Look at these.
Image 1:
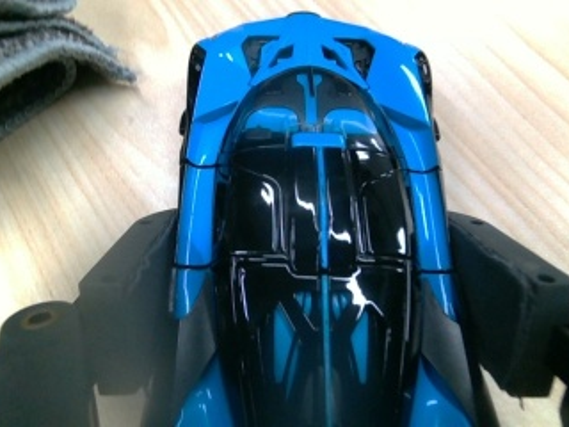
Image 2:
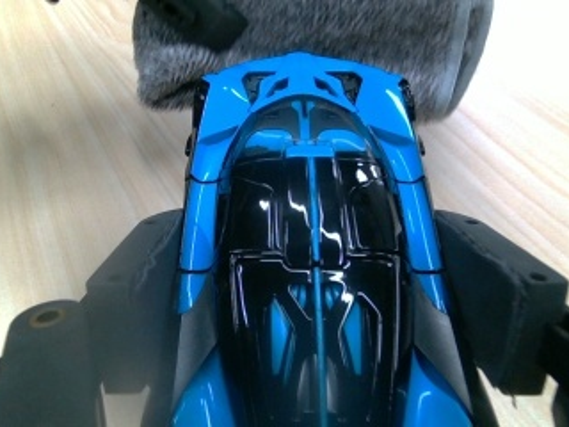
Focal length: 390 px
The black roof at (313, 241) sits 8 centimetres from the camera.
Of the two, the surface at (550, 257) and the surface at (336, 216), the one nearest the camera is the surface at (336, 216).
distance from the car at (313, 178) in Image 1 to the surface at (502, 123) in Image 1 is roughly 9 centimetres
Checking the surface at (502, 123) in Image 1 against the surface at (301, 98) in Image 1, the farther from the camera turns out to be the surface at (502, 123) in Image 1.
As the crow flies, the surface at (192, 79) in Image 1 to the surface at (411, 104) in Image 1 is 5 centimetres.
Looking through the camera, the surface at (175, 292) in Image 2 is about 8 centimetres away.
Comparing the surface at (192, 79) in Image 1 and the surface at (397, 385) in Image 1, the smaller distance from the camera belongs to the surface at (397, 385) in Image 1.
